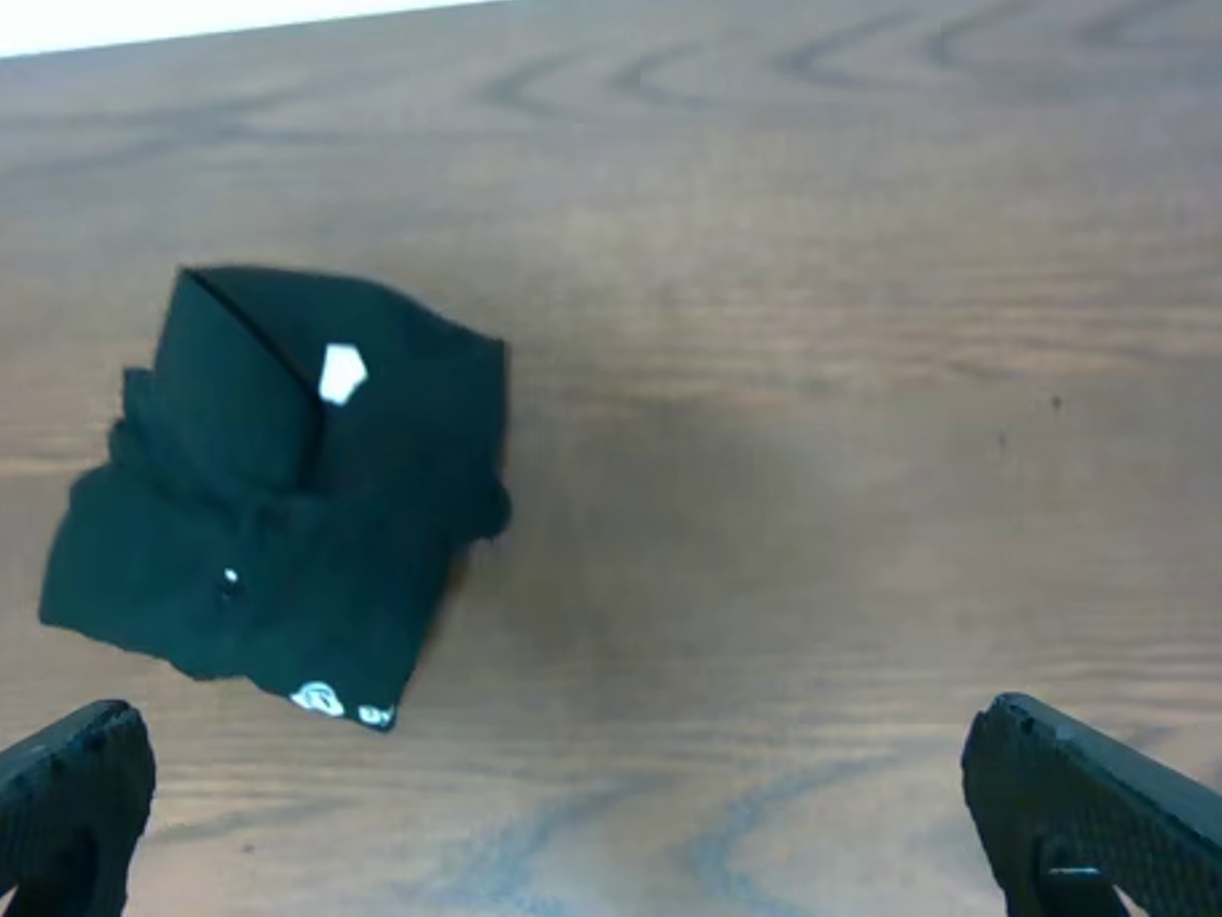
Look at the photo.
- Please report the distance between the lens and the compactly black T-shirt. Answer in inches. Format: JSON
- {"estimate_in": 15.5}
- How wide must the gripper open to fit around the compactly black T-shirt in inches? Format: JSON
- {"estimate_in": 7.1}
